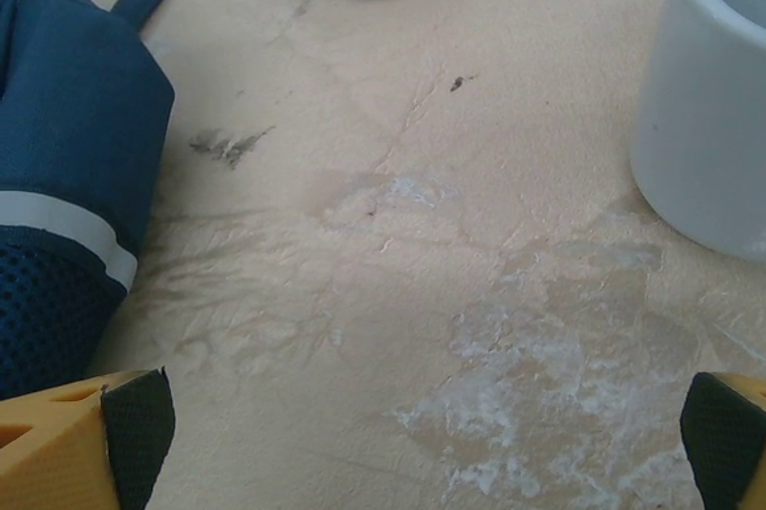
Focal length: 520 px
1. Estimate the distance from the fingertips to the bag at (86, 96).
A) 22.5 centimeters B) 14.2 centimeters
B)
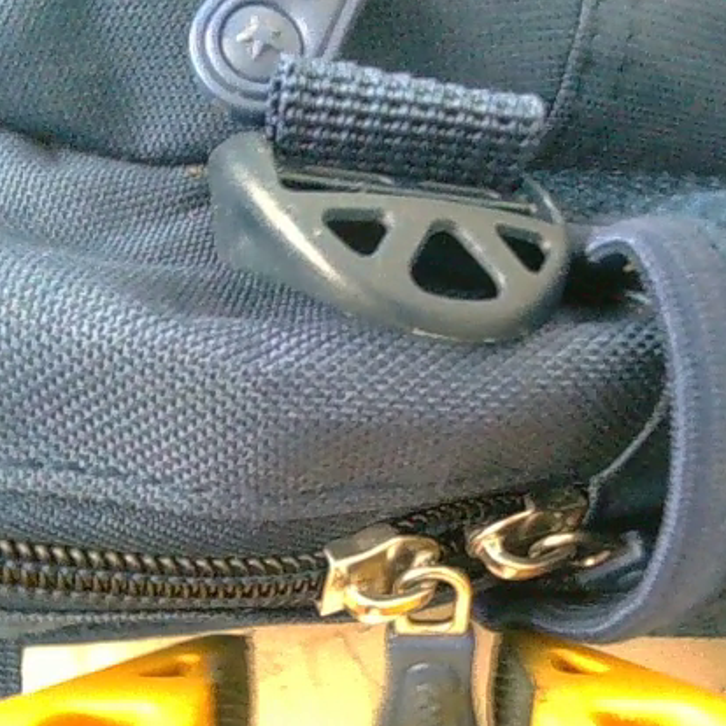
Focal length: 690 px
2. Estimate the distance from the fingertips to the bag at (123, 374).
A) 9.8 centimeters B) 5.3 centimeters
B)
